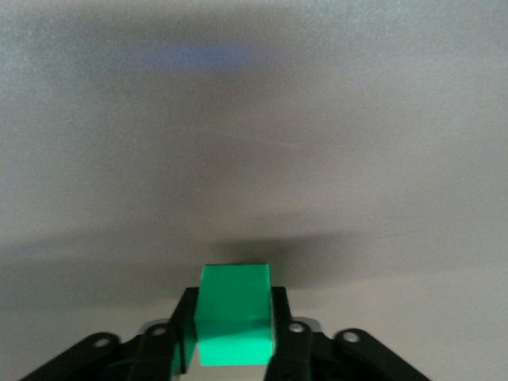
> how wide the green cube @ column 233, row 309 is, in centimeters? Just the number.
3.4
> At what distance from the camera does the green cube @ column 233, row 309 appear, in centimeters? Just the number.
13.8
